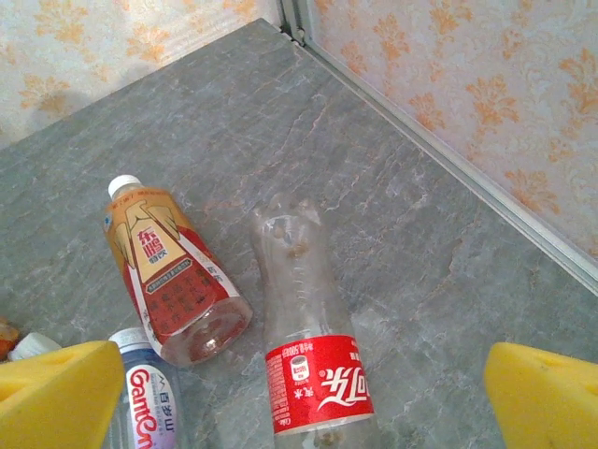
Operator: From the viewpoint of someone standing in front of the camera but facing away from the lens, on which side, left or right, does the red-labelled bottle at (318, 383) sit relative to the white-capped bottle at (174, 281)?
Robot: Right
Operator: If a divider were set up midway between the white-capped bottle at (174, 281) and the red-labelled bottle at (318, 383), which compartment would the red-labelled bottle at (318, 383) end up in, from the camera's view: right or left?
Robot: Right
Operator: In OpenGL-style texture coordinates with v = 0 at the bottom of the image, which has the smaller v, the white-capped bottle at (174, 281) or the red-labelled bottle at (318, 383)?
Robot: The red-labelled bottle
